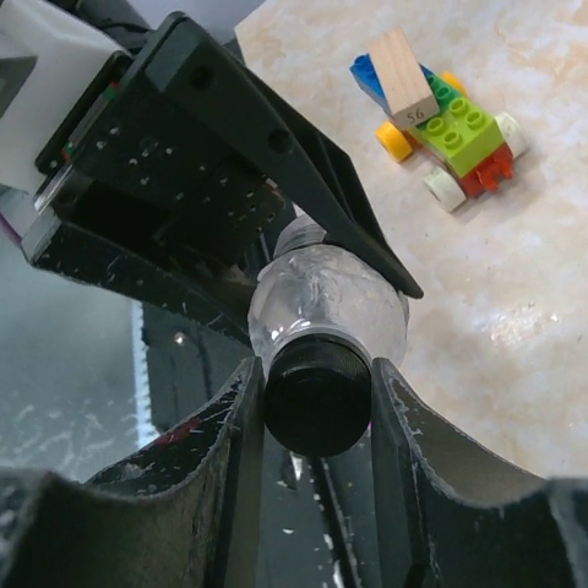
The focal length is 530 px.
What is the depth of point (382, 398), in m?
0.122
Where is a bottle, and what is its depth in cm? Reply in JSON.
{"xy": [326, 309], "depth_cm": 16.4}
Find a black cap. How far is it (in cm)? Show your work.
Position in the image: (319, 379)
Edges: (317, 336), (317, 456)
Size in the image = 456 − 336 = 120 px
Real size ≈ 3.2 cm
Depth = focal length × real size / size in the image = 530 × 3.2 / 120 = 14.1 cm
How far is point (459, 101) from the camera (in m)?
0.296
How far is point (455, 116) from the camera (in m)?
0.298
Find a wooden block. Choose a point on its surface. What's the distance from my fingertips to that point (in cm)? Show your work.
Where the fingertips would meet: pixel (321, 371), depth ≈ 14.9 cm
Wooden block: pixel (398, 70), depth ≈ 31.0 cm
Forward = object depth − fingertip depth = 31.0 − 14.9 = 16.1 cm
Right of the fingertips ≈ 4.1 cm
Down from the fingertips ≈ -15.4 cm
Total distance = √(forward² + right² + down²) = √(16.1² + 4.1² + (-15.4)²) = 22.7 cm
